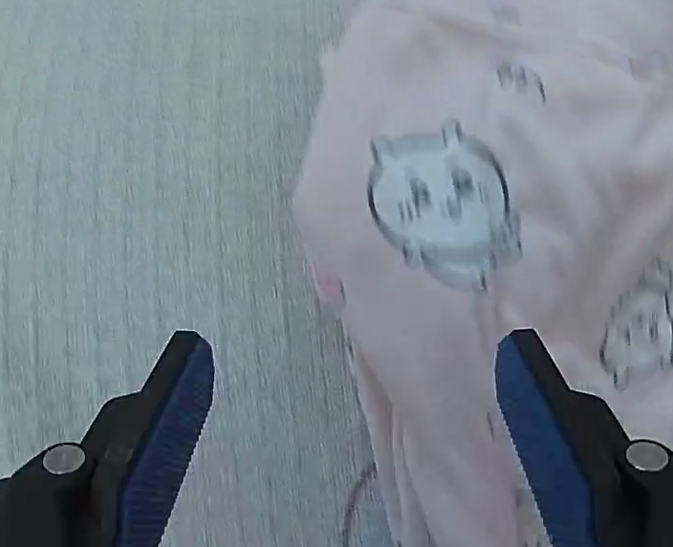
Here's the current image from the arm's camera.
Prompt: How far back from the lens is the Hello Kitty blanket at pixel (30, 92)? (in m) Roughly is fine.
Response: 0.21 m.

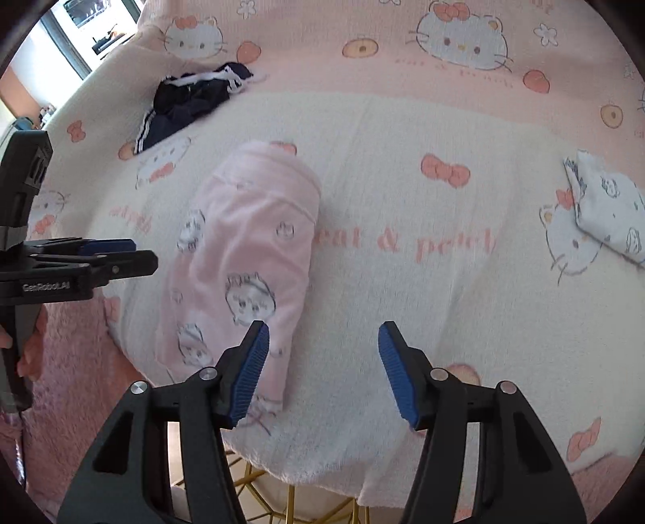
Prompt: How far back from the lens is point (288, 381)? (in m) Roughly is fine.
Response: 0.17 m.

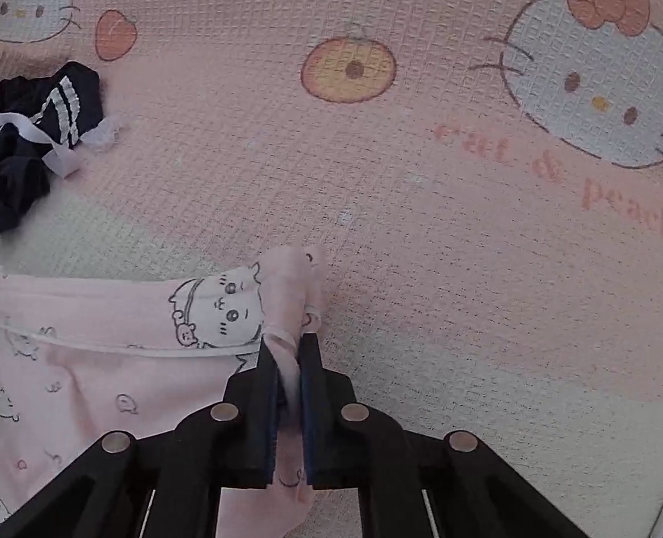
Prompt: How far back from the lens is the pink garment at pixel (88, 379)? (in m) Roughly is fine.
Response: 0.14 m.

